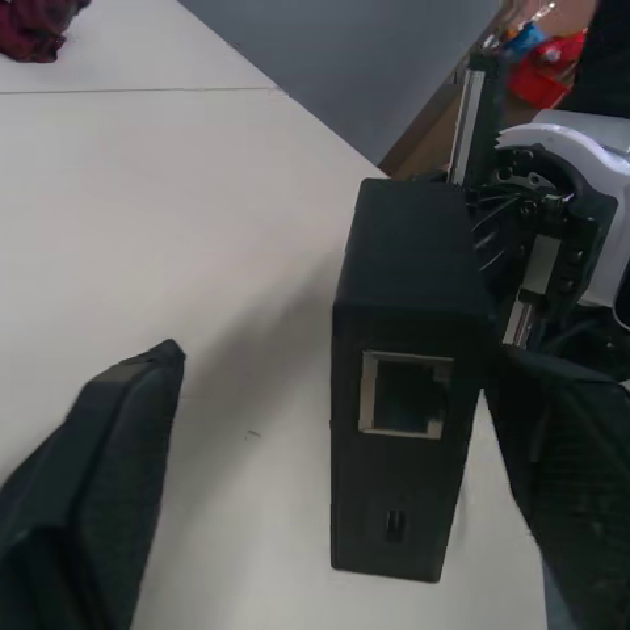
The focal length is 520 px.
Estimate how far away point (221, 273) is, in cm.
28.9
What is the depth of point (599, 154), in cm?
14.7
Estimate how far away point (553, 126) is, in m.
0.159
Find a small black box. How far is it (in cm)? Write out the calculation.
Location: (415, 337)
Edge pixels: (330, 377), (481, 383)
Span in pixels = √((481 − 330)² + (383 − 377)²) = 151 px
True span ≈ 2.4 cm
Depth = focal length × true span ÷ span in pixels = 520 × 2.4 ÷ 151 = 8.3 cm
